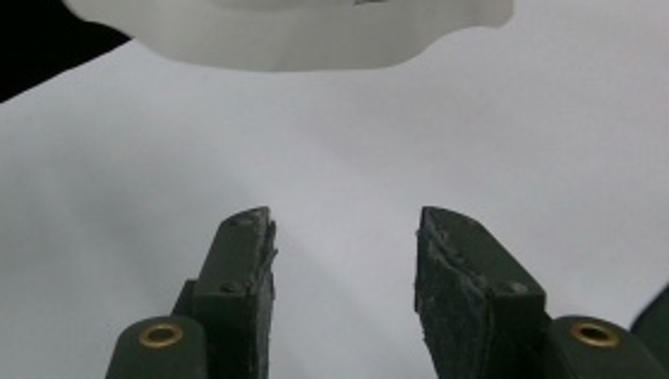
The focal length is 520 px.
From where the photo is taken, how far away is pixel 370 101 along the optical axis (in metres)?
0.30

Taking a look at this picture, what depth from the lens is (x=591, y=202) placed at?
0.22 meters

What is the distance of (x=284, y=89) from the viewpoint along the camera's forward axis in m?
0.32

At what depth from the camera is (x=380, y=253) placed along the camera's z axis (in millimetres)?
222

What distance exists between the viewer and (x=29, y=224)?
0.899 ft

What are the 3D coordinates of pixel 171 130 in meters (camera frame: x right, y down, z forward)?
(-0.099, -0.035, 0.313)

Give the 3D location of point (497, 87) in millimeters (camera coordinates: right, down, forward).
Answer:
(87, -55, 291)

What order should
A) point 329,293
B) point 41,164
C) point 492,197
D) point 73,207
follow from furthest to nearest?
1. point 41,164
2. point 73,207
3. point 492,197
4. point 329,293

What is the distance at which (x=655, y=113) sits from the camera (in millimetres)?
255

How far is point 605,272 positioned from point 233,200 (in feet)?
0.54

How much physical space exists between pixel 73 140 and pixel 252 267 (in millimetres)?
291

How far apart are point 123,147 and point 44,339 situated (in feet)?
0.42

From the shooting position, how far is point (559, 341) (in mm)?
69

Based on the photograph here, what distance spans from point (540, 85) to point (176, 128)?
0.679 ft

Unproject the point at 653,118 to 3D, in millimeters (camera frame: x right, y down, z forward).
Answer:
(148, -33, 254)

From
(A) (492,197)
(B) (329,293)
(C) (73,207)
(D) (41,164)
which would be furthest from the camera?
(D) (41,164)

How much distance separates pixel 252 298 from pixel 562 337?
4.2 centimetres

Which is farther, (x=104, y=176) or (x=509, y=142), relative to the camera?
(x=104, y=176)

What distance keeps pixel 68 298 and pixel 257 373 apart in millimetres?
195

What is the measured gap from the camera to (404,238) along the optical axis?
226 mm

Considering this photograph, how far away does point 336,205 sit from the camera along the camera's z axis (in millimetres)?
246

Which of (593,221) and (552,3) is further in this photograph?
(552,3)

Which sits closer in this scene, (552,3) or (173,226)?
(173,226)
